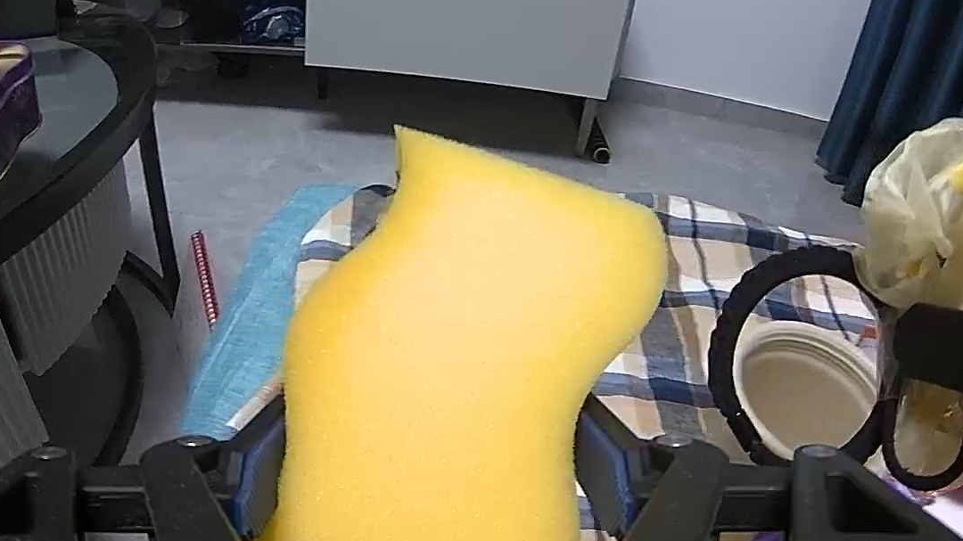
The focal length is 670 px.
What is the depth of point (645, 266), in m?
0.128
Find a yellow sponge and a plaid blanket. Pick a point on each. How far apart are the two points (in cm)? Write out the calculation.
Yellow sponge: pixel (463, 389), depth ~ 11.3 cm
Plaid blanket: pixel (695, 238), depth ~ 47.7 cm
Gap across the image ~ 19.4 cm
Depth gap = 47.7 - 11.3 = 36.4 cm
Distance = sqrt(gap across the image**2 + depth gap**2) = sqrt(19.4**2 + 36.4**2) = 41.2 cm
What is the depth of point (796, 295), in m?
0.433
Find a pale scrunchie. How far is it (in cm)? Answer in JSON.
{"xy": [953, 211], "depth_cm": 10.6}
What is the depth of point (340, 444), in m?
0.110
